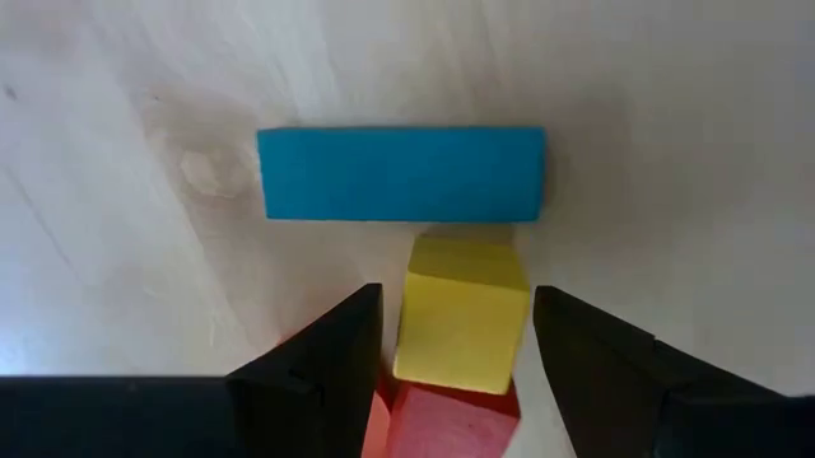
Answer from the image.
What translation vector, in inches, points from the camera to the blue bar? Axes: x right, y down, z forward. -0.1, -0.7, 4.5
